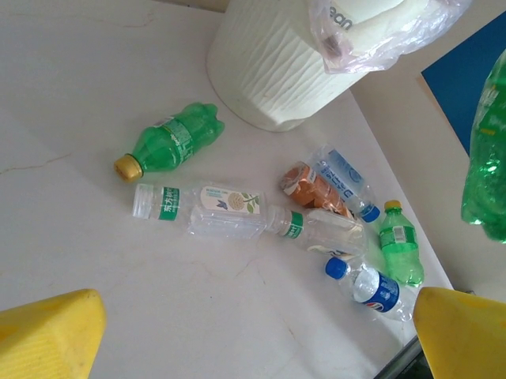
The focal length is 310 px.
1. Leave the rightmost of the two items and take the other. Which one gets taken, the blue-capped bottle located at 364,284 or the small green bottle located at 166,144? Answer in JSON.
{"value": "the small green bottle"}
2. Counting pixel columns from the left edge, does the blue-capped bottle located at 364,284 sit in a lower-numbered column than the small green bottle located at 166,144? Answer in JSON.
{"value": "no"}
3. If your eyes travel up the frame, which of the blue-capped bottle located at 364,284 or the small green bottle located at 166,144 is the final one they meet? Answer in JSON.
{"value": "the small green bottle"}
